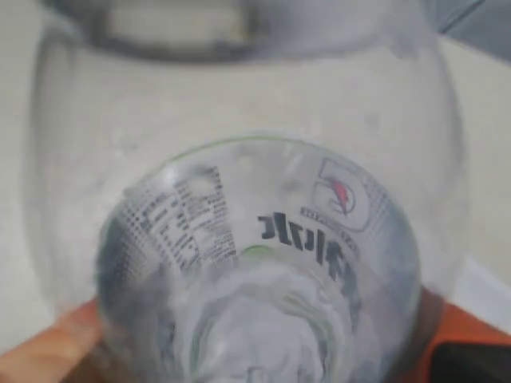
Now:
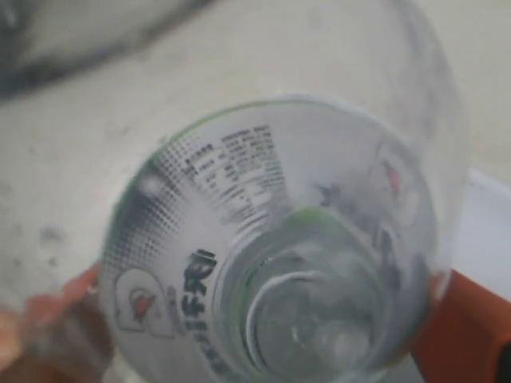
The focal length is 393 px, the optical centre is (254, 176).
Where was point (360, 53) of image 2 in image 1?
[301, 110]
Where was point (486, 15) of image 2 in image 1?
[391, 93]
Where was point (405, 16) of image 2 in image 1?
[335, 87]
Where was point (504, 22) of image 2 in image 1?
[402, 99]
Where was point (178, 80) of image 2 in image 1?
[159, 117]
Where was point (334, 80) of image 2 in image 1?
[281, 129]
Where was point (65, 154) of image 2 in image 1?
[60, 169]
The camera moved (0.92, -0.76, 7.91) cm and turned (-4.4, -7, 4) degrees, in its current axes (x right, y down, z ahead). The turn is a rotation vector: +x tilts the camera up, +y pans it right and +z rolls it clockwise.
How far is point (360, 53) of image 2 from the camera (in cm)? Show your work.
In image 1: (301, 110)
Lens distortion: small
Without the rotation = (301, 110) rotated by (4.4, 7, -4) degrees = (346, 72)
Parallax in y = 72 - 53 = 19 px
Pixels from centre = 72 - 176 = -104 px
Depth = (focal length · move down - pixels from centre · move ahead) / parallax = (393 · (-0.76) - (-104) · 7.91) / 19 = (-298.68 - (-822.64)) / 19 = 523.96 / 19 = 27.6 cm
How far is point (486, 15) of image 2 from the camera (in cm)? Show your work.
In image 1: (391, 93)
Lens distortion: small
Without the rotation = (391, 93) rotated by (4.4, 7, -4) degrees = (443, 44)
Parallax in x = 443 - 486 = -43 px
Pixels from centre = 443 - 254 = 189 px
Depth = (focal length · move right - pixels from centre · move ahead) / parallax = (393 · 0.92 - 189 · 7.91) / (-43) = (361.56 - 1494.99) / (-43) = -1133.43 / (-43) = 26.4 cm
